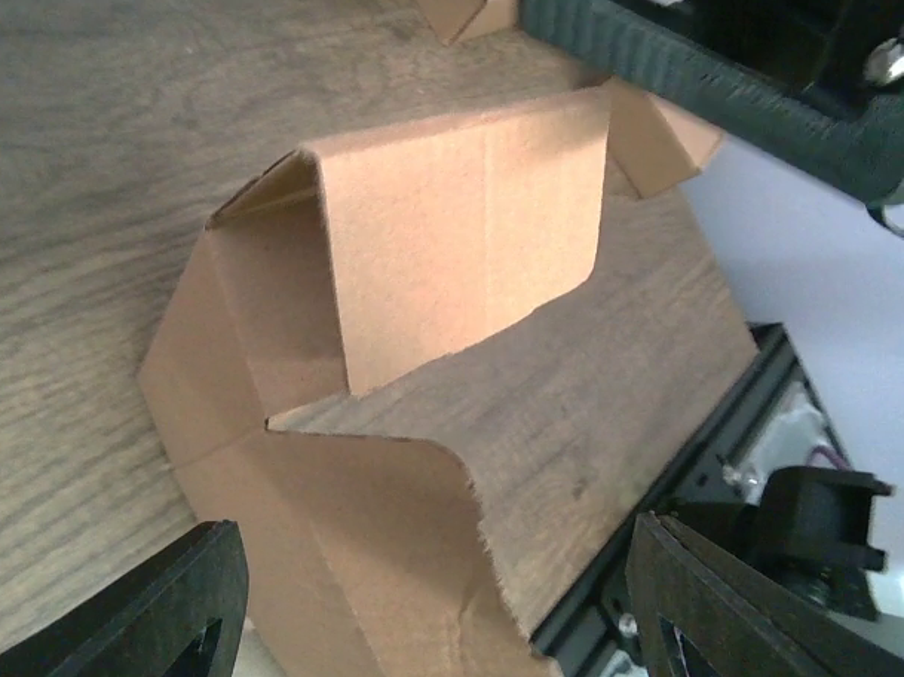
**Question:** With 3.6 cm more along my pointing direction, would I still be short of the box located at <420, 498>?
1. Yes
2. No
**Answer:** 2

